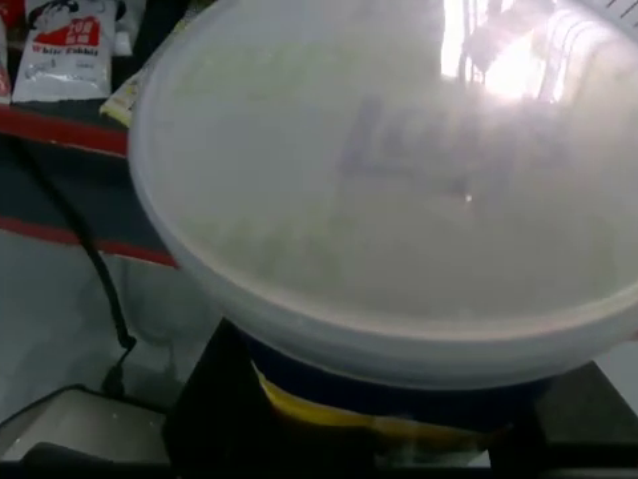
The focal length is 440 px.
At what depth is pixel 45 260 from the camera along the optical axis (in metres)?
1.07

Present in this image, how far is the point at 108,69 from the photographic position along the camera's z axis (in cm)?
64.8

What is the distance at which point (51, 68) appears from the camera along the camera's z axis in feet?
2.10

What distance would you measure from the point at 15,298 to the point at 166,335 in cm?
36.2

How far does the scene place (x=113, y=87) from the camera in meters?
0.65

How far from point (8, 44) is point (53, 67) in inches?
3.19

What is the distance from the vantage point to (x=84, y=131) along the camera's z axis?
2.101 ft

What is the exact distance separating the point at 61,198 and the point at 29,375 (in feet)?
1.31

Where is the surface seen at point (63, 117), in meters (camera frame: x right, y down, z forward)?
(-0.360, -0.172, 0.639)

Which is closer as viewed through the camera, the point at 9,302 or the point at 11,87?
the point at 11,87

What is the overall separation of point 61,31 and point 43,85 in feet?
0.27

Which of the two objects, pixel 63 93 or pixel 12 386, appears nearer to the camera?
pixel 63 93

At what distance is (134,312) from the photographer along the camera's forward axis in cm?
104.1

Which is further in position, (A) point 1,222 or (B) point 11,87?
(A) point 1,222

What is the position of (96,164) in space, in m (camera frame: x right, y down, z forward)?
(-0.520, -0.176, 1.058)

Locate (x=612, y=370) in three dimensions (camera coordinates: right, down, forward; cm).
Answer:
(70.8, 31.7, 101.6)

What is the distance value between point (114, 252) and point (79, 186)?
7.03 inches

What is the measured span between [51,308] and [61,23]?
663 mm

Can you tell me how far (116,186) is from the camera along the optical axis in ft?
3.41

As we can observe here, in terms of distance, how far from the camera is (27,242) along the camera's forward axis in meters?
1.08

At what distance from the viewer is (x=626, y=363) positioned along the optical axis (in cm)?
102.0
